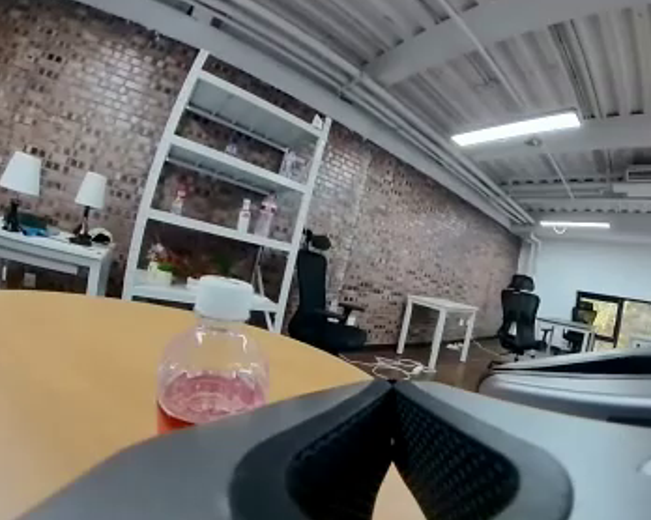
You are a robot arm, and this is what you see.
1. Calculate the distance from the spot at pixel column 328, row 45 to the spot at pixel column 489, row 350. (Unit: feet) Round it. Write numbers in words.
Sixteen feet.
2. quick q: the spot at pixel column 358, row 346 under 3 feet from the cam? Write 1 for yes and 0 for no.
0
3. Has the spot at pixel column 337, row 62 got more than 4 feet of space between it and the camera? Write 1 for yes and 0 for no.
1
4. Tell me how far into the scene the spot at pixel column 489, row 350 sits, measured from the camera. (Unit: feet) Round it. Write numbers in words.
Thirteen feet.
